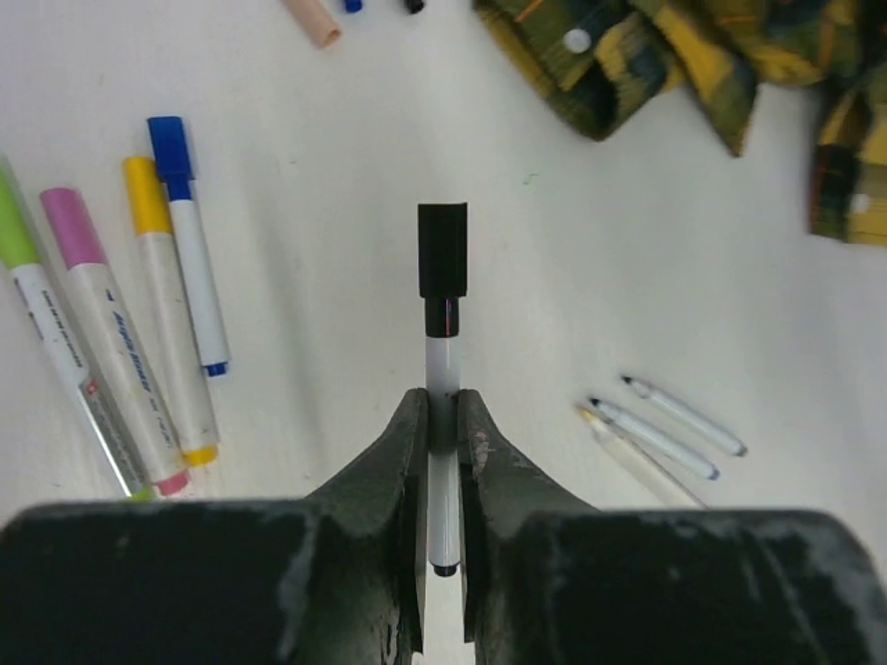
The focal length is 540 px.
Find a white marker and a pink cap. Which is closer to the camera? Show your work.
White marker: pixel (645, 391), depth ≈ 28.0 cm
Pink cap: pixel (63, 204), depth ≈ 19.7 cm
Comparison: 19.7 < 28.0
Closer to the camera: pink cap
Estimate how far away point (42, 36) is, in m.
0.207
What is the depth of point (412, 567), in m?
0.079
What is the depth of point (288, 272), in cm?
23.1
